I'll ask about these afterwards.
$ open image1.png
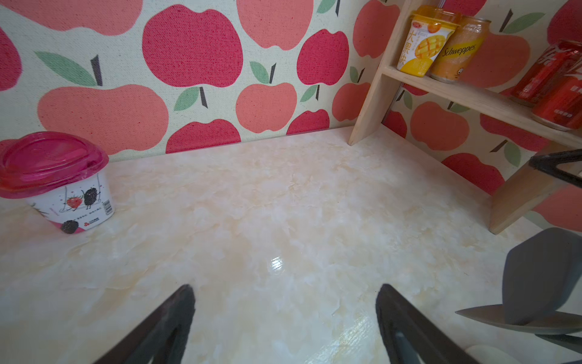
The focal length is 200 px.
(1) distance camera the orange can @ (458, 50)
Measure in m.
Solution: About 0.435 m.
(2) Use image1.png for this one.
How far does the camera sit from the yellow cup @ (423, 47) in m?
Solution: Its depth is about 0.435 m.
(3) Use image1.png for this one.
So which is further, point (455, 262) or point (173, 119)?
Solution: Probably point (173, 119).
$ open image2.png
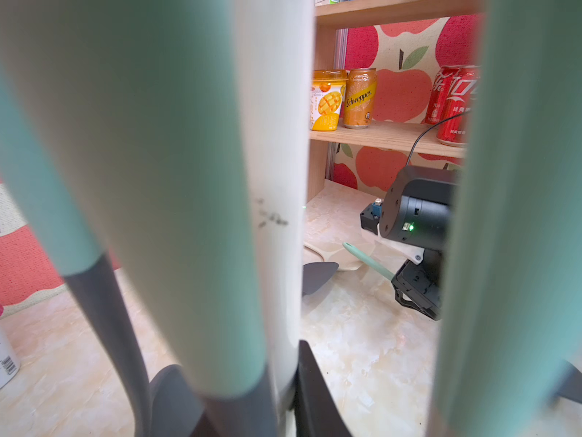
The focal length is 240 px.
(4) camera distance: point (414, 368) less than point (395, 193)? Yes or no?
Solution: No.
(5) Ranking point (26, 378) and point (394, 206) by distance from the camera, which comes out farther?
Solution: Point (26, 378) is farther.
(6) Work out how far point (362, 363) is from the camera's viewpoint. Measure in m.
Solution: Its depth is about 0.347 m.
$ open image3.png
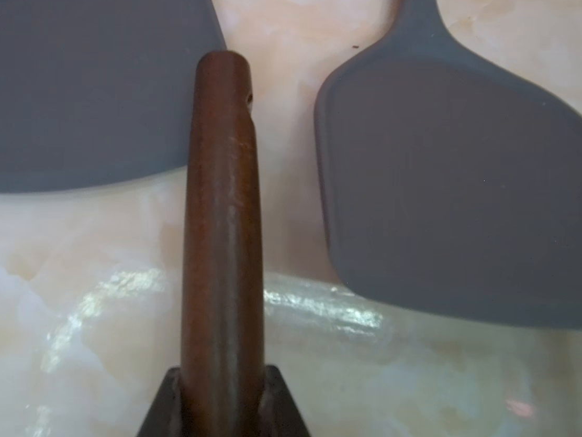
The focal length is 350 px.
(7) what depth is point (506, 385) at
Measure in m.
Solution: Looks like 0.136 m.
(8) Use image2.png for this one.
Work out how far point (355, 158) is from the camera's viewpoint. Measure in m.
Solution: 0.864 m.
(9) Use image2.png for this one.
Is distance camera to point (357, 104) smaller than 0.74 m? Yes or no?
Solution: Yes.
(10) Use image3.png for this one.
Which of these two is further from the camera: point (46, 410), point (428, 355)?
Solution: Point (428, 355) is further away.
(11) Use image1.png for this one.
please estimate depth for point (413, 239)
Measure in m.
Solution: Roughly 0.398 m.
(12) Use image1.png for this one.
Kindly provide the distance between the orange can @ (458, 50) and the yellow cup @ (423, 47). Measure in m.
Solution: Somewhere around 0.076 m.
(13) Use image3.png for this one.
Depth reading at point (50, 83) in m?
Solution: It's about 0.103 m away.
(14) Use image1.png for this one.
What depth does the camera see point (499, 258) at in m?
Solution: It's about 0.403 m away.
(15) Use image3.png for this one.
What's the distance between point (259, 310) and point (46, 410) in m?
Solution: Roughly 0.072 m.
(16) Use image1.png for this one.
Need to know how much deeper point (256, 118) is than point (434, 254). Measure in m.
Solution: By about 0.162 m.
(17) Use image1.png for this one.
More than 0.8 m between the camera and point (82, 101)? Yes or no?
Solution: No.
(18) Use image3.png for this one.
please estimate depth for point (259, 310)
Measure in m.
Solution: Estimated at 0.087 m.
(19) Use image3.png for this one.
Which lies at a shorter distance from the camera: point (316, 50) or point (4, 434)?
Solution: Point (4, 434), it seems.
